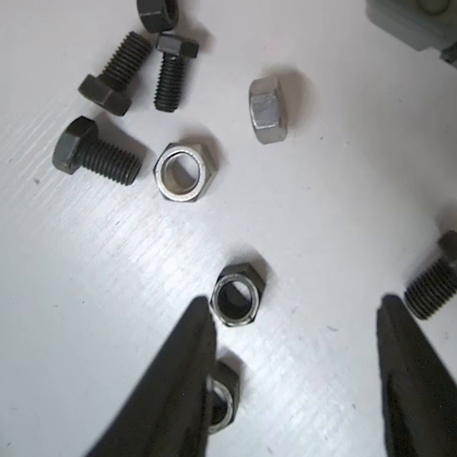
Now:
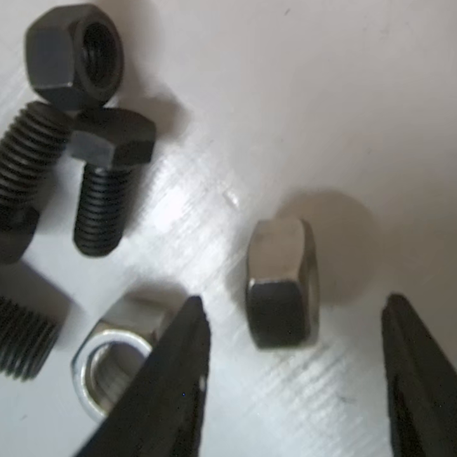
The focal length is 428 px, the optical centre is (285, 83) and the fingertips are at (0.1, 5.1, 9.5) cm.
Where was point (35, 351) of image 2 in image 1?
[131, 170]
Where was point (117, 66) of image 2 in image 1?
[176, 13]
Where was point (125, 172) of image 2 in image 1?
[185, 62]
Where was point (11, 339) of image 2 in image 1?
[117, 162]
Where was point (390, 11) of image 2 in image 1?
out of view
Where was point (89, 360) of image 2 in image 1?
[164, 163]
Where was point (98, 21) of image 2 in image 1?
out of view
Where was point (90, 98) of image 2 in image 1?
[166, 24]
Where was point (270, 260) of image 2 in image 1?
[259, 89]
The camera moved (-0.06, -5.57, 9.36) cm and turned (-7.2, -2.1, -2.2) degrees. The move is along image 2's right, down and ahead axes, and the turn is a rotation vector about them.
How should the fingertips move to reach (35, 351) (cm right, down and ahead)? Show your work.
In image 1: (131, 170)
Lens distortion: small
Corrected for the turn = (131, 170) rotated by (7.2, 2.1, 2.2) degrees = (149, 109)
Parallax in y = 109 − 351 = -242 px
Pixels from centre = 109 − 83 = 26 px
Depth = (focal length × move down − pixels from centre × move ahead) / parallax = (428 × (-5.57) − 26 × 9.36) / (-242) = (-2383.96 − 243.36) / (-242) = -2627.32 / (-242) = 10.9 cm
Right of the camera ≈ -6.5 cm
Down from the camera ≈ 6.4 cm
Offset = (right, down, depth) − fingertips = (-6.5, 6.4, 10.9) − (0.1, 5.1, 9.5) = (-6.6, 1.3, 1.4) cm
Between the fingers? no
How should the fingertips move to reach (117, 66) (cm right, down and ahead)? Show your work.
In image 1: (176, 13)
Lens distortion: small
Corrected for the turn = (176, 13) rotated by (7.2, 2.1, 2.2) degrees = (193, -47)
Parallax in y = -47 − 66 = -113 px
Pixels from centre = -47 − 83 = -130 px
Depth = (focal length × move down − pixels from centre × move ahead) / parallax = (428 × (-5.57) − (-130) × 9.36) / (-113) = (-2383.96 − (-1216.8)) / (-113) = -1167.16 / (-113) = 10.3 cm
Right of the camera = (x − centre x) × depth / focal length = (117 − 285) × 10.3 / 428 = -4.0 cm
Down from the camera = (y − centre y) × depth / focal length = (66 − 83) × 10.3 / 428 = -0.4 cm
Offset = (right, down, depth) − fingertips = (-4.0, -0.4, 10.3) − (0.1, 5.1, 9.5) = (-4.1, -5.5, 0.8) cm
Between the fingers? no
